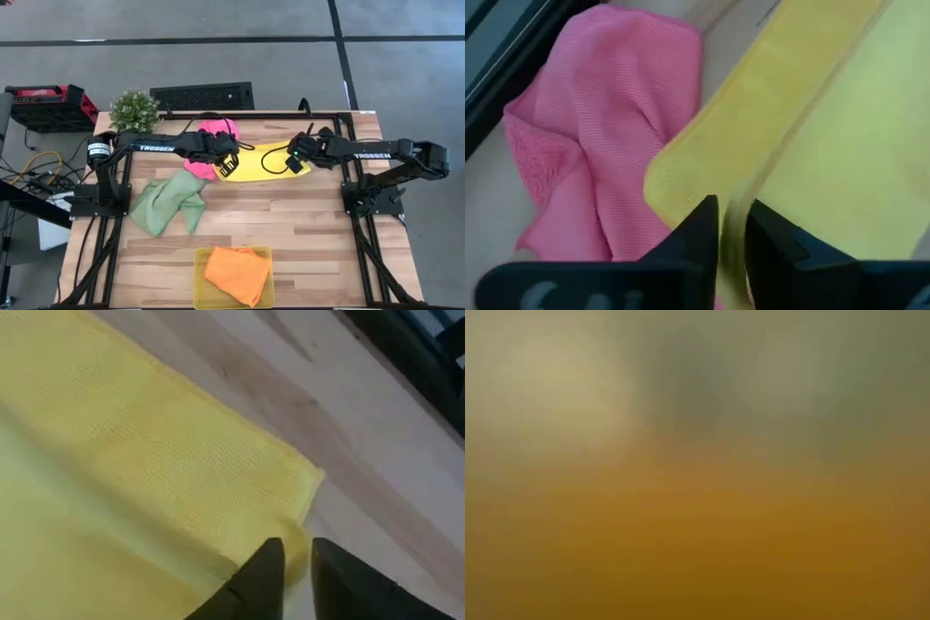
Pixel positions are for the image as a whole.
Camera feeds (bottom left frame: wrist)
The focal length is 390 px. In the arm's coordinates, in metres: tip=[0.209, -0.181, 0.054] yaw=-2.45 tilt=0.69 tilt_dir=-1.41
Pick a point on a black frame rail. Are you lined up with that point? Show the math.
Black frame rail: at (449, 406)
Spot straight below the gripper: (225, 558)
Error right in the image ≈ 0.143 m
Error up in the image ≈ 0.096 m
Image right, in the arm's axes = (cos(yaw), sin(yaw)) = (cos(-2.45), sin(-2.45)) = (-0.770, -0.638)
Image up, in the arm's axes = (-sin(yaw), cos(yaw)) = (0.638, -0.770)
Move = error right * image right + error up * image up = 0.143 * (-0.770, -0.638) + 0.096 * (0.638, -0.770) = (-0.049, -0.165) m
Target = tip + move = (0.209, -0.181) + (-0.049, -0.165) = (0.160, -0.346) m
Distance to move = sqrt((-0.049)^2 + (-0.165)^2) = 0.172 m
Lined up (within 0.02 m)? 0.172 >= 0.02, so no
